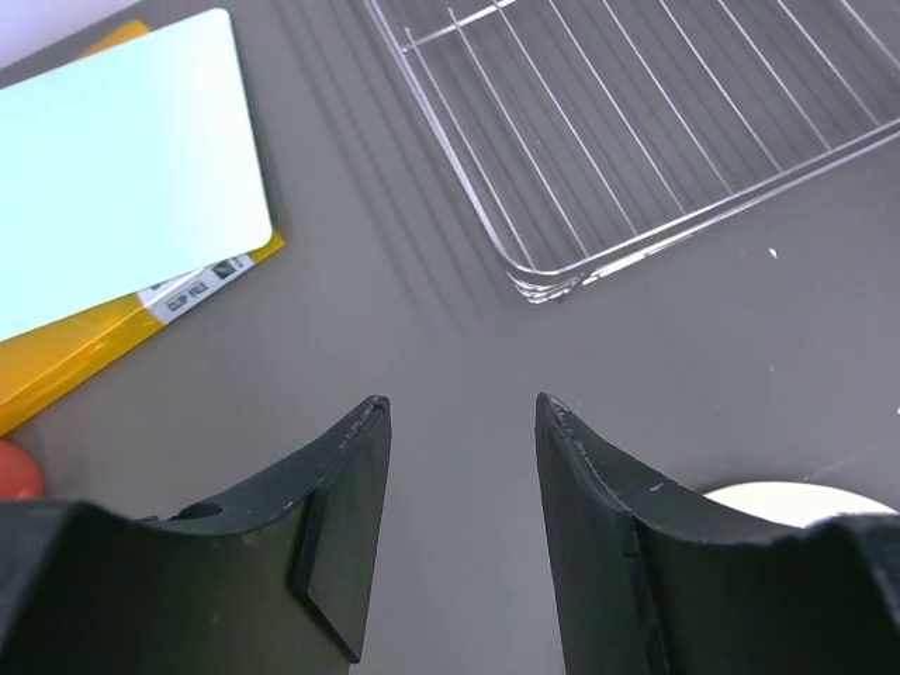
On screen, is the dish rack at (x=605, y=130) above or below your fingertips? above
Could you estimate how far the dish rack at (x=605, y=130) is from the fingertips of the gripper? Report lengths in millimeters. 269 millimeters
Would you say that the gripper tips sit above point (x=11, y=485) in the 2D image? yes
